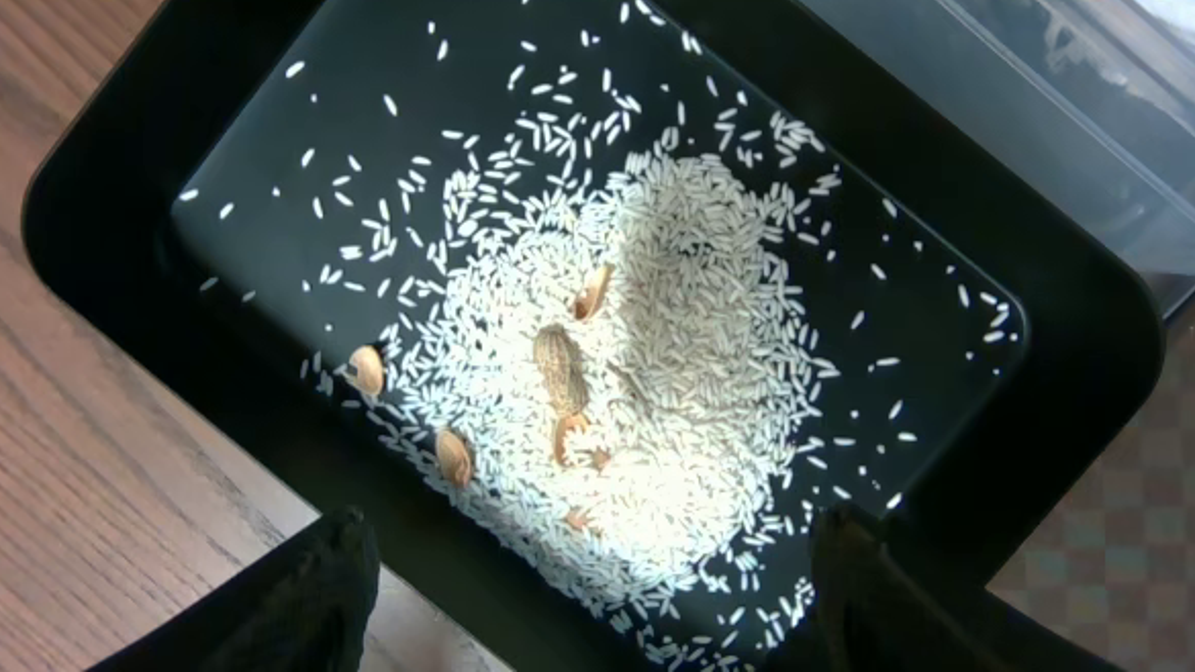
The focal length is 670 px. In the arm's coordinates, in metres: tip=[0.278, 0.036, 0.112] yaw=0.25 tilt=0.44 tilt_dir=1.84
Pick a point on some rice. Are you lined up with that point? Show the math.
Rice: at (644, 348)
Where the gripper would land: (586, 406)
Error right in the picture ≈ 0.018 m
Error up in the picture ≈ 0.019 m
Picture right, in the arm's axes = (cos(yaw), sin(yaw)) = (cos(0.25), sin(0.25)) = (0.969, 0.247)
Picture up, in the arm's axes = (-sin(yaw), cos(yaw)) = (-0.247, 0.969)
Move = error right · picture right + error up · picture up = 0.018 · (0.969, 0.247) + 0.019 · (-0.247, 0.969) = (0.013, 0.023) m
New position = tip + move = (0.278, 0.036) + (0.013, 0.023) = (0.291, 0.059) m
Length of the move = √(0.013² + 0.023²) = 0.026 m
Lined up (within 0.02 m)? 0.026 ≥ 0.02, so no
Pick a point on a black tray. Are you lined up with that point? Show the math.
Black tray: at (115, 205)
Where the gripper would land: (586, 406)
Error right in the picture ≈ -0.145 m
Error up in the picture ≈ 0.061 m
Picture right, in the arm's axes = (cos(yaw), sin(yaw)) = (cos(0.25), sin(0.25)) = (0.969, 0.247)
Picture up, in the arm's axes = (-sin(yaw), cos(yaw)) = (-0.247, 0.969)
Move = error right · picture right + error up · picture up = -0.145 · (0.969, 0.247) + 0.061 · (-0.247, 0.969) = (-0.156, 0.023) m
New position = tip + move = (0.278, 0.036) + (-0.156, 0.023) = (0.122, 0.059) m
Length of the move = √((-0.156)² + 0.023²) = 0.158 m
Lined up (within 0.02 m)? 0.158 ≥ 0.02, so no
